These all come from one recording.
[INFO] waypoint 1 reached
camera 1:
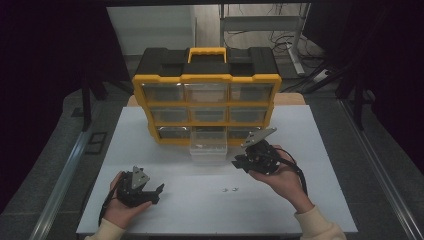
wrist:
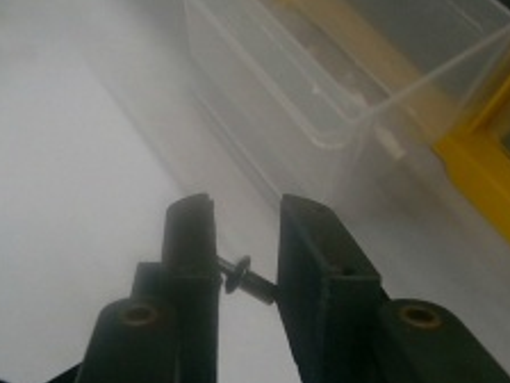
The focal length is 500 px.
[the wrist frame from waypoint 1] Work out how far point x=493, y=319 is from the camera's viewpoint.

23.2 centimeters

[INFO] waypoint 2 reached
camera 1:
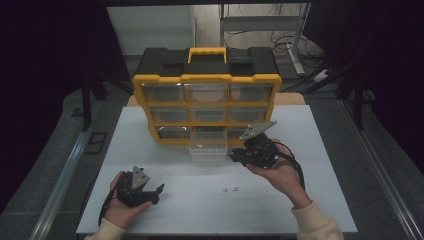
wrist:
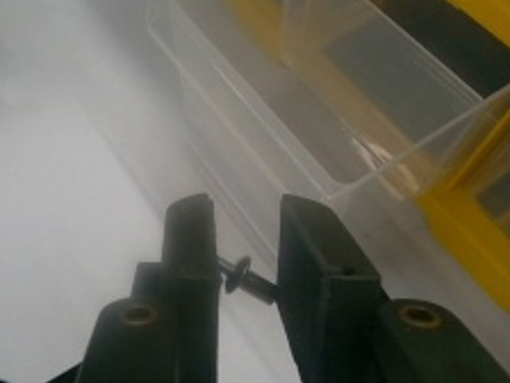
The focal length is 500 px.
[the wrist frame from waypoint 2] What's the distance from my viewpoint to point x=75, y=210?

26.9 centimeters

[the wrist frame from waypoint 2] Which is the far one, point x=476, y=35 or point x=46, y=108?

point x=46, y=108

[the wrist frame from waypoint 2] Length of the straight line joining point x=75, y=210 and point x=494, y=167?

21.2 centimeters

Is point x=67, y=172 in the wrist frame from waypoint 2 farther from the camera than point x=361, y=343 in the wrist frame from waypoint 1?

yes

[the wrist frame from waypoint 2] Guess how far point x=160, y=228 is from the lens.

26.7 centimeters

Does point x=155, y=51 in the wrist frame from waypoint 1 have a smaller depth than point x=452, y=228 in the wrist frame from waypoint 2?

no

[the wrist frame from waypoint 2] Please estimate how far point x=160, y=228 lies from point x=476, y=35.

17.7 centimeters

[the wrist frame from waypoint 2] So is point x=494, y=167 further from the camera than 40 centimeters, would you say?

no

